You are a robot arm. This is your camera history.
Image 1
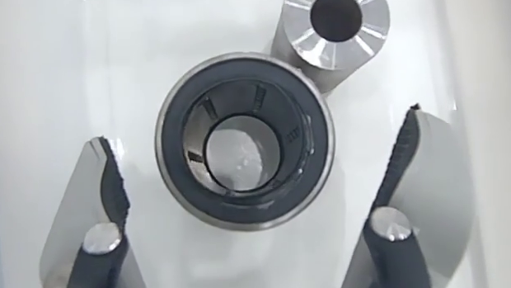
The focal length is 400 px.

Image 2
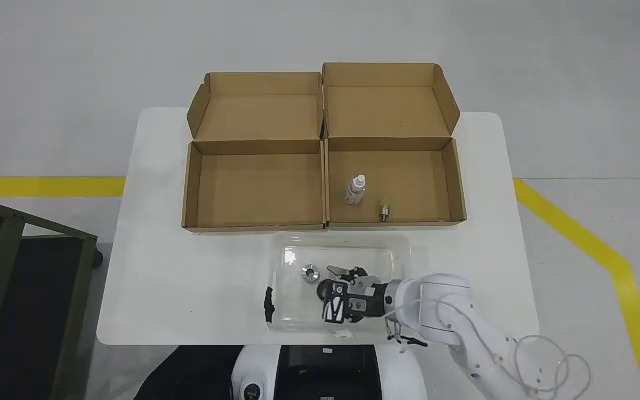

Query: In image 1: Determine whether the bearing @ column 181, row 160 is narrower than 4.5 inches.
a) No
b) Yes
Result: b
